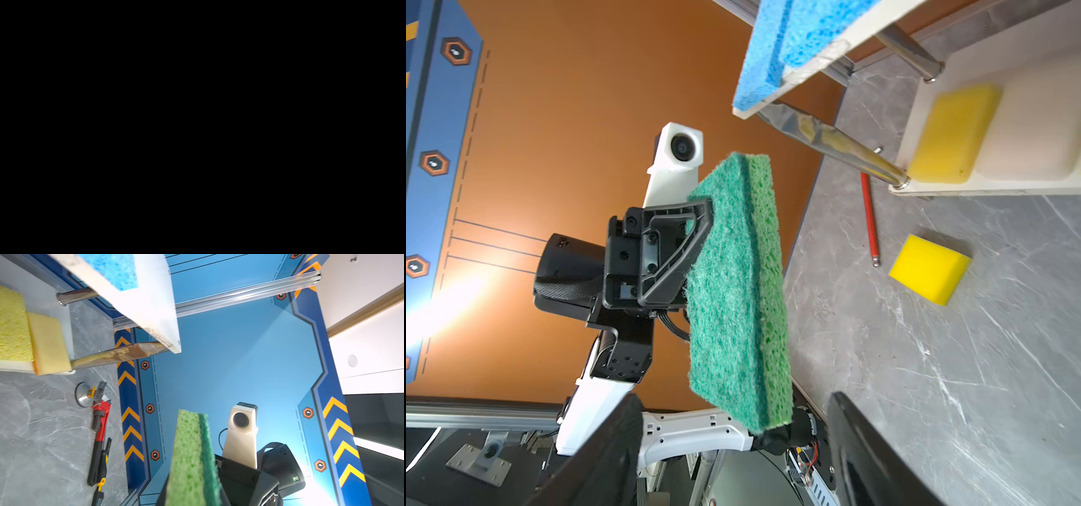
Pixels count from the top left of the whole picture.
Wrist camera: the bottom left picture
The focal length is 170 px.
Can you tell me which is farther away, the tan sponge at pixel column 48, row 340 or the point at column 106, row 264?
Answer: tan sponge at pixel column 48, row 340
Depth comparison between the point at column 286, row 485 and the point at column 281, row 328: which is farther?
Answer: point at column 281, row 328
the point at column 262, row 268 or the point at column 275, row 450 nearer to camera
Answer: point at column 275, row 450
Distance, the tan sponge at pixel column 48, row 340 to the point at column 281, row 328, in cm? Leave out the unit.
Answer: 81.7
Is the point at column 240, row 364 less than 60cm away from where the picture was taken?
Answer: no
